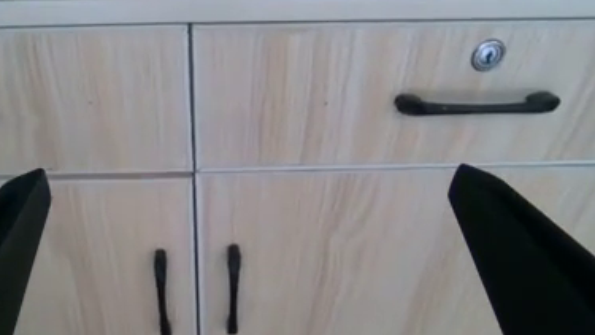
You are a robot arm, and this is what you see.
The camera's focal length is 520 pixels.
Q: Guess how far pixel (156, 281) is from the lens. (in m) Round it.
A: 0.52 m
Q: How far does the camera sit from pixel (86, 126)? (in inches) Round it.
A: 16 in
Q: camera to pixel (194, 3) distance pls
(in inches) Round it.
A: 14 in
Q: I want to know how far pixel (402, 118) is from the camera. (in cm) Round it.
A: 46 cm
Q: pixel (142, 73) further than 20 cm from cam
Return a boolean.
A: true
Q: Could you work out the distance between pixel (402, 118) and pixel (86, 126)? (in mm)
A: 262 mm
